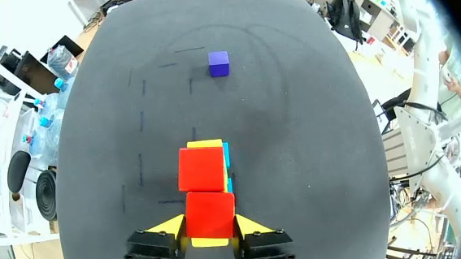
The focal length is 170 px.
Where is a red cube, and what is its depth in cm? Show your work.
Location: (210, 212)
Opposite edges: (185, 215), (234, 215)
Size in pixels = 234 - 185 = 49 px
Real size: about 3.0 cm
Distance = focal length * real size / size in pixels = 170 * 3.0 / 49 = 10.4 cm
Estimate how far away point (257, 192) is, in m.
0.22
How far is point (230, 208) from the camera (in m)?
0.10
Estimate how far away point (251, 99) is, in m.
0.25
